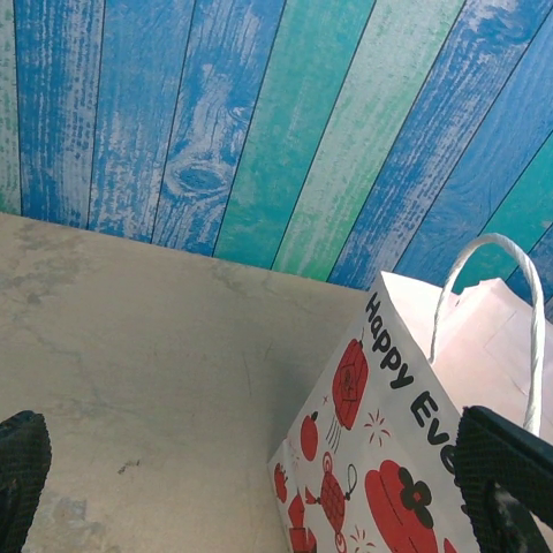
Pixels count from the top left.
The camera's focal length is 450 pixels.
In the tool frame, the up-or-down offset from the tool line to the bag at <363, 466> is 16.1 centimetres down.
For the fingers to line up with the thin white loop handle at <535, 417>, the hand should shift 9.0 centimetres to the right.
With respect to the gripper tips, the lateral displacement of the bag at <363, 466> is 7.1 centimetres to the right.
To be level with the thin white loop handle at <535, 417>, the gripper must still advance 3.6 centimetres.
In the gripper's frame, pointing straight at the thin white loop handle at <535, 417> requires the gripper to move down.
